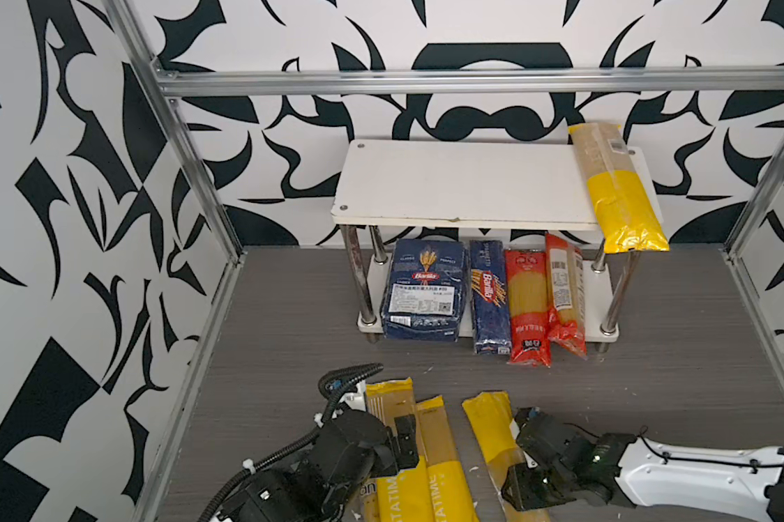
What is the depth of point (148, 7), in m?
0.868
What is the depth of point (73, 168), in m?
0.766
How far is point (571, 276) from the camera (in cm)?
104.6
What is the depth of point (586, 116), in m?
1.036
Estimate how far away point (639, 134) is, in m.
1.059
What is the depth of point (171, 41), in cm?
90.6
